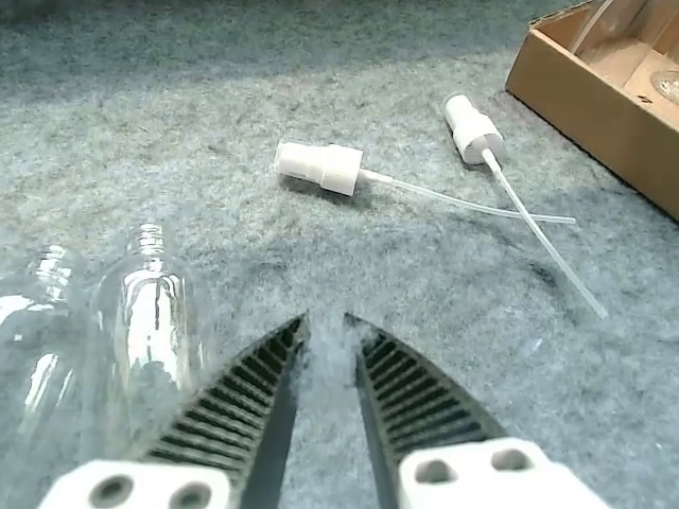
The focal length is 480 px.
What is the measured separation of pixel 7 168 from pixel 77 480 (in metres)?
0.205

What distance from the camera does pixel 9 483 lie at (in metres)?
0.155

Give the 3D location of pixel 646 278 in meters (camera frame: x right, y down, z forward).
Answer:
(0.150, 0.013, 0.236)

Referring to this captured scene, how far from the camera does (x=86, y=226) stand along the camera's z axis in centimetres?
21.3

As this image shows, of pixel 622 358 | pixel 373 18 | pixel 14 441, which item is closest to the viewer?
pixel 14 441

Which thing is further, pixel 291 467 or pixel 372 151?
pixel 372 151

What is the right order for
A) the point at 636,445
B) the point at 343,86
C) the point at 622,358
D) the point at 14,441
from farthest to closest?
the point at 343,86
the point at 622,358
the point at 636,445
the point at 14,441

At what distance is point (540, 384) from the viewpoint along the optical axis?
199 millimetres

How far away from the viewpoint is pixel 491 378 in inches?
7.78

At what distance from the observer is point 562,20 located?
293 mm

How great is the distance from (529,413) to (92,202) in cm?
21.0

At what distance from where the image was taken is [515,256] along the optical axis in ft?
0.768

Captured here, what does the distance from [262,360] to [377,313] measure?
0.098m

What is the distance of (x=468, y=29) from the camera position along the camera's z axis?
0.345 m

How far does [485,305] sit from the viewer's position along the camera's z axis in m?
0.217

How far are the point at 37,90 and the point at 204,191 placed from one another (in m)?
0.114

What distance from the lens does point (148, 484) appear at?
0.240 feet

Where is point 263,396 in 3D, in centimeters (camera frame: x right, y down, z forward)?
(-1.6, 3.0, 10.2)

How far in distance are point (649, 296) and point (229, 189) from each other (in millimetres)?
209

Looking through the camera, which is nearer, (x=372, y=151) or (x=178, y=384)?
(x=178, y=384)

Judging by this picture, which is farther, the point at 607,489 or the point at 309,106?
the point at 309,106

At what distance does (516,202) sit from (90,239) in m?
0.198

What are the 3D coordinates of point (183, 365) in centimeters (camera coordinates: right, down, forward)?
(-6.0, 4.3, 18.4)
